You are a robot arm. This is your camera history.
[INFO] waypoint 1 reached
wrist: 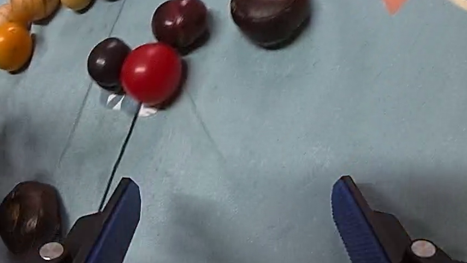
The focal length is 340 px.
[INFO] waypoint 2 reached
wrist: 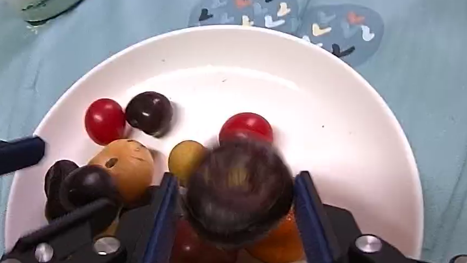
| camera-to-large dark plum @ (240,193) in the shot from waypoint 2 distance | 103mm |
